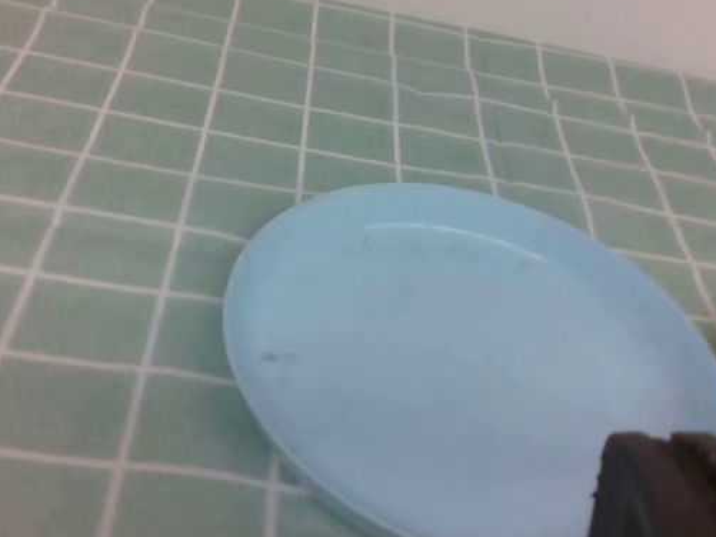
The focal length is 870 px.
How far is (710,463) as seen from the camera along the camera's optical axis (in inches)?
4.08

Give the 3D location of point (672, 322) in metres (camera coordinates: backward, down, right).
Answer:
(-0.373, 0.023, 0.133)

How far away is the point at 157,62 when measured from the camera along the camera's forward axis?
1.554ft

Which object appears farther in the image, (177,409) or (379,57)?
(379,57)

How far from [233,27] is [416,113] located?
128mm

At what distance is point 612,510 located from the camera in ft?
0.355

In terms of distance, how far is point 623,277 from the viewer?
391 millimetres

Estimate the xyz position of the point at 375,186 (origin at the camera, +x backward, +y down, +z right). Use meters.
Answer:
(-0.393, -0.037, 0.008)

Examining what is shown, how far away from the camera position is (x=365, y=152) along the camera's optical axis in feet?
1.454

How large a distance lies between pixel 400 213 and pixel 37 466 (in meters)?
0.197

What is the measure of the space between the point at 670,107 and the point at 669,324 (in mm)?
224

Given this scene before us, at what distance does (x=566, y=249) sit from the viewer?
0.402 meters

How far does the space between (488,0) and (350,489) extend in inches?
15.42

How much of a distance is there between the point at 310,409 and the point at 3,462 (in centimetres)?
10.1

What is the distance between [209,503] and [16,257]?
13.5 centimetres

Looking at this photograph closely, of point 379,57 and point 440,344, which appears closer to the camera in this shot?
point 440,344

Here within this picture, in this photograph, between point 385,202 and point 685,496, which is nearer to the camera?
point 685,496

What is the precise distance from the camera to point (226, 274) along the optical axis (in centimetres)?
35.0

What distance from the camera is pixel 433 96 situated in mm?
504

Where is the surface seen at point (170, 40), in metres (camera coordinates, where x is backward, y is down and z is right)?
(-0.496, -0.129, -0.106)

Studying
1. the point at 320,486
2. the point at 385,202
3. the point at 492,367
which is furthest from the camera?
the point at 385,202

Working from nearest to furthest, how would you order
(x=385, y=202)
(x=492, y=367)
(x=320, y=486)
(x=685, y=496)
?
(x=685, y=496)
(x=320, y=486)
(x=492, y=367)
(x=385, y=202)

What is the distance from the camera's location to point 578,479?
0.306m
